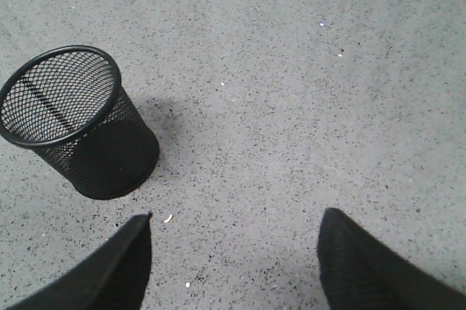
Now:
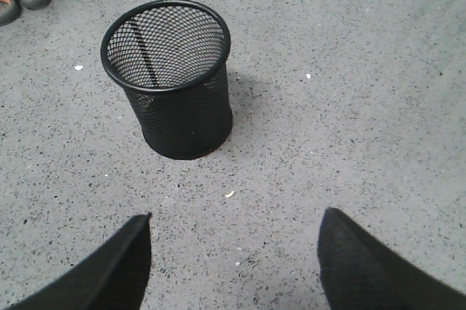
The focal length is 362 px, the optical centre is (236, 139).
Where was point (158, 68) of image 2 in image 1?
[70, 115]
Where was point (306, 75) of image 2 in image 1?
[220, 83]
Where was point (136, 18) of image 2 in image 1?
[27, 75]
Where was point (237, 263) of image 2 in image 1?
[187, 284]
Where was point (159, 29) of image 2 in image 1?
[56, 79]
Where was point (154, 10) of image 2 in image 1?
[43, 63]
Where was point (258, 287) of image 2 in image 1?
[212, 301]
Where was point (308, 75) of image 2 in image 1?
[222, 83]
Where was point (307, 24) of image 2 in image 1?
[212, 34]
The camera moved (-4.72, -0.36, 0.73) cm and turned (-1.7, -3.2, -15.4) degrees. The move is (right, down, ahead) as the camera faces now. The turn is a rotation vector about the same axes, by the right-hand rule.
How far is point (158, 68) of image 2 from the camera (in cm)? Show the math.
Match in image 1: (70, 115)
Lens distortion: small
Without the rotation = (70, 115) rotated by (1.7, 3.2, 15.4) degrees = (106, 65)
Shift in x = 106 − 158 = -52 px
Pixels from centre = 106 − 236 = -130 px
Depth = (focal length × move right − pixels from centre × move ahead) ÷ shift = (362 × (-4.72) − (-130) × 0.73) ÷ (-52) = (-1708.64 − (-94.9)) ÷ (-52) = -1613.74 ÷ (-52) = 31.0 cm
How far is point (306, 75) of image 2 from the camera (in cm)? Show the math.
Match in image 1: (220, 83)
Lens distortion: small
Without the rotation = (220, 83) rotated by (1.7, 3.2, 15.4) degrees = (257, 73)
Shift in x = 257 − 306 = -49 px
Pixels from centre = 257 − 236 = 21 px
Depth = (focal length × move right − pixels from centre × move ahead) ÷ shift = (362 × (-4.72) − 21 × 0.73) ÷ (-49) = (-1708.64 − 15.33) ÷ (-49) = -1723.97 ÷ (-49) = 35.2 cm
